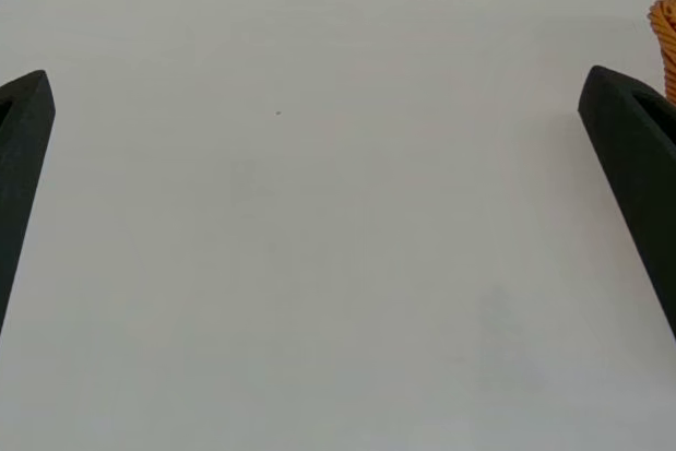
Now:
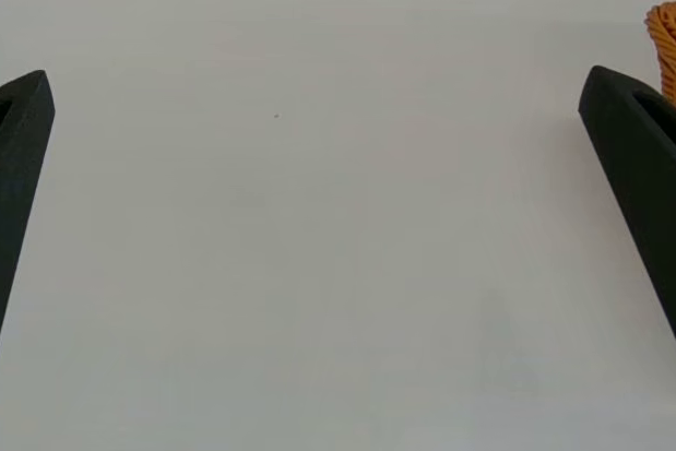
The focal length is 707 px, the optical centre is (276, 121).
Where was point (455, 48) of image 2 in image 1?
[458, 44]
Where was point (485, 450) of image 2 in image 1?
[488, 447]
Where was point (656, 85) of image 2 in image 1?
[658, 82]
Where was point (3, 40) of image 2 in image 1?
[5, 39]
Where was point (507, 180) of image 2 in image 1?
[510, 176]
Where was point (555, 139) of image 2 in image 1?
[558, 135]
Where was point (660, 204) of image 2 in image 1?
on the gripper
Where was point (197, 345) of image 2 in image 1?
[199, 343]
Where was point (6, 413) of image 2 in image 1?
[9, 411]
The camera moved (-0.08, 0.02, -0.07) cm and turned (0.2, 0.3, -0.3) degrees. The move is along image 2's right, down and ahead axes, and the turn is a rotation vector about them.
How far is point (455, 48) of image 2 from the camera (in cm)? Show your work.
Match in image 1: (458, 44)
Lens distortion: small
With the camera's turn undone = (458, 44) rotated by (-0.2, -0.3, 0.3) degrees = (454, 48)
Shift in x = 454 - 455 = -1 px, too small to triangulate
Estimated depth: about 53.4 cm
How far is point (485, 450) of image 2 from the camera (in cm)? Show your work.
Match in image 1: (488, 447)
Lens distortion: small
With the camera's turn undone = (488, 447) rotated by (-0.2, -0.3, 0.3) degrees = (483, 451)
Shift in x = 483 - 485 = -2 px, too small to triangulate
Estimated depth: about 29.6 cm
